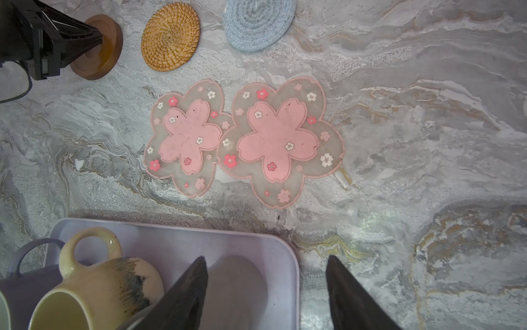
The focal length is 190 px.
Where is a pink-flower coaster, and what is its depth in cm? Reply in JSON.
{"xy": [189, 119], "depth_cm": 26.7}
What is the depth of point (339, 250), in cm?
20.0
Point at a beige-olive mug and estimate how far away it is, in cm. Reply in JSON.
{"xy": [103, 291], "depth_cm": 17.4}
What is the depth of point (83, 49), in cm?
29.7
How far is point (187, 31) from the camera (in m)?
0.283
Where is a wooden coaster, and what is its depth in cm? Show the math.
Location: (96, 62)
Edge pixels: (88, 79), (110, 17)
Apparent size = √((110 - 88)² + (79 - 17)²) = 66 px
Physical size ≈ 10.7 cm
Depth = focal length × physical size / apparent size = 190 × 10.7 / 66 = 30.8 cm
